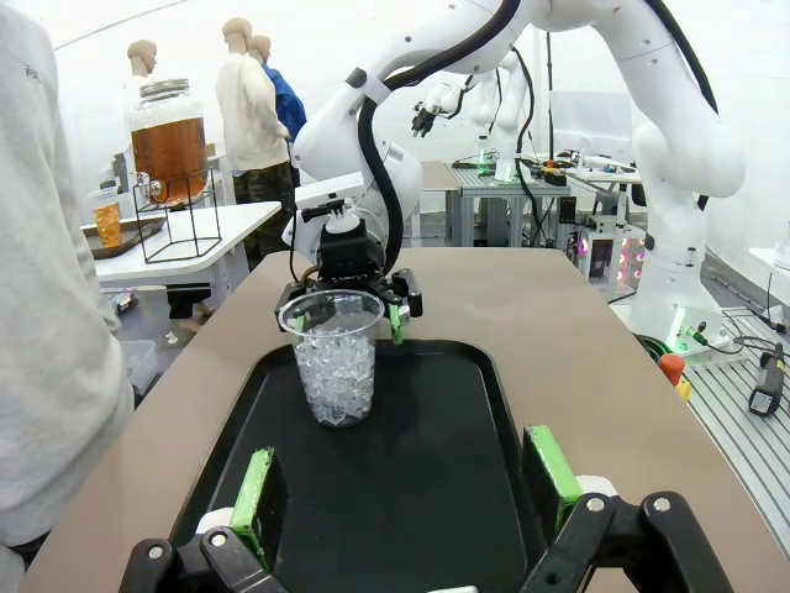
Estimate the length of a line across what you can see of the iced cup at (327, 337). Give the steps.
Real size ≈ 12.6 cm
Edges: (317, 420), (334, 290)
Size in the image = √((334 - 317)² + (420 - 290)²) = 131 px
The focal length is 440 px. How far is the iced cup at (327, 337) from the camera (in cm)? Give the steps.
Depth = focal length · real size / size in the image = 440 · 12.6 / 131 = 42.3 cm
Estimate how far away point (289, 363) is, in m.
0.504
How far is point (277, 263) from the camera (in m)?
0.818
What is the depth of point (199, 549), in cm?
8.7
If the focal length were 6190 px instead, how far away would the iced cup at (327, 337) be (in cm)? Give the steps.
Depth = focal length · real size / size in the image = 6190 · 12.6 / 131 = 595.4 cm
